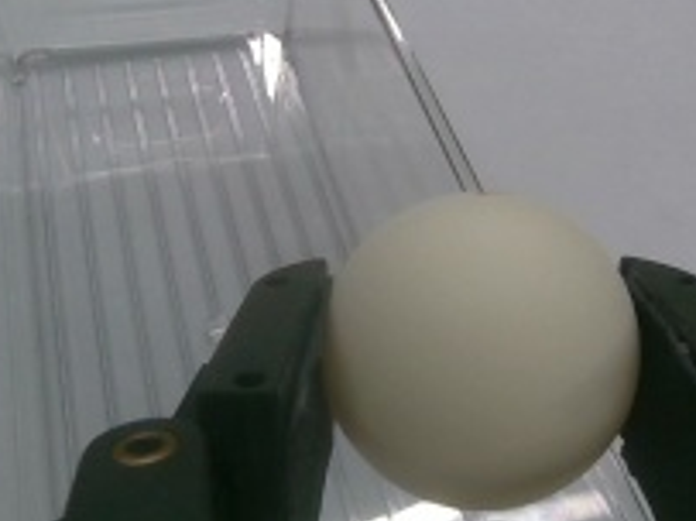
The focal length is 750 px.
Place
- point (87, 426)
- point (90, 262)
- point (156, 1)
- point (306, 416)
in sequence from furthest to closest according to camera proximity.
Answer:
point (156, 1) > point (90, 262) > point (87, 426) > point (306, 416)

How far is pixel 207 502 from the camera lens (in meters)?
0.064

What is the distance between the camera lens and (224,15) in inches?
11.28

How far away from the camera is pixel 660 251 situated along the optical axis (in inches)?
9.53

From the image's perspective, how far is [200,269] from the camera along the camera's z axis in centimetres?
22.1

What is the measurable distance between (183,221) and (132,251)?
0.060ft

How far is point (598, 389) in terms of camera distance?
79 mm

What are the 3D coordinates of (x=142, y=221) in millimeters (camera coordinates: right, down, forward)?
(-61, -12, 229)

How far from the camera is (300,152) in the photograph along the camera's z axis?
0.251 metres

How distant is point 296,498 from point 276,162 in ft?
0.594

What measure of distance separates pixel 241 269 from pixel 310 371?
5.55 inches

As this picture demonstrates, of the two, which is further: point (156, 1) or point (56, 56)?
point (156, 1)

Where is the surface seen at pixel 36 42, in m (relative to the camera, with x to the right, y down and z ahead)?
(-0.108, -0.075, 0.267)

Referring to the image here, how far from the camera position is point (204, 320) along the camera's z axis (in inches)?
8.30

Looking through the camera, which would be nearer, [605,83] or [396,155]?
[396,155]

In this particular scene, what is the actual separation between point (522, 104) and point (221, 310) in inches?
5.56

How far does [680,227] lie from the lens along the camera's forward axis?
250 millimetres

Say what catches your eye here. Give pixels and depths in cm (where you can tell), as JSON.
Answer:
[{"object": "ribbed floor", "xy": [121, 155], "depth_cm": 24.2}, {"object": "smooth cream-white plastic ball", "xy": [481, 347]}]
